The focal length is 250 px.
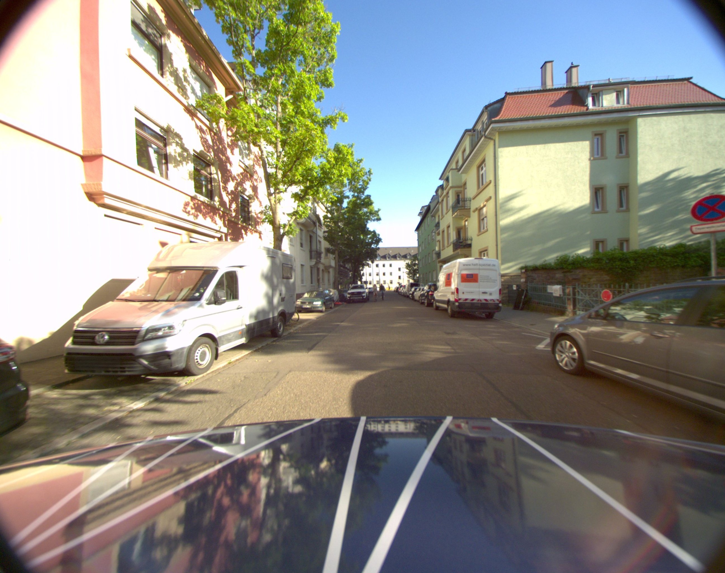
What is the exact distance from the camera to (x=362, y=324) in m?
11.1

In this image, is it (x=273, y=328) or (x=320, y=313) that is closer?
(x=273, y=328)

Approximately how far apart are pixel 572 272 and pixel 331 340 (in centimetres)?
1278

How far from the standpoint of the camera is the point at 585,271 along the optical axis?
504 inches

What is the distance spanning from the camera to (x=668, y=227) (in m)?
15.0

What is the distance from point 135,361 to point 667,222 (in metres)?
24.6

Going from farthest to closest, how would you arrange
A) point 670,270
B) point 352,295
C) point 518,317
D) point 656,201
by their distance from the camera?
point 352,295
point 656,201
point 670,270
point 518,317

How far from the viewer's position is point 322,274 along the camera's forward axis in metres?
31.2

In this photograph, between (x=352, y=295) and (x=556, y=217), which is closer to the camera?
(x=556, y=217)

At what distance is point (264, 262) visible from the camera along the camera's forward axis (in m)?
7.23

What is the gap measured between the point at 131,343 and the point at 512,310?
50.4 ft

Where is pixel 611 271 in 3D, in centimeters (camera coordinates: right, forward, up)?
(1216, 1251, 88)

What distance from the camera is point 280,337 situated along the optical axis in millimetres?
8410

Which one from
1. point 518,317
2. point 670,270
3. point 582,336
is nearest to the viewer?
point 582,336

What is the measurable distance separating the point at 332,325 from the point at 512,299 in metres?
11.7

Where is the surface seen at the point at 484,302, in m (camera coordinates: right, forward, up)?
(5.12, 10.78, -0.55)

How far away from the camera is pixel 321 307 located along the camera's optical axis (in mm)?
15587

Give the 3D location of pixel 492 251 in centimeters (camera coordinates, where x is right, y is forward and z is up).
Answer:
(882, 1741, 258)

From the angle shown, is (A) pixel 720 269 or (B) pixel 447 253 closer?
(A) pixel 720 269

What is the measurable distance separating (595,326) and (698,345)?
110 centimetres

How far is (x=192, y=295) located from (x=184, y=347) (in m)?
2.15

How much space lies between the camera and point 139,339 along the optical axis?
4029mm

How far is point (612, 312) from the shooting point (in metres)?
3.58
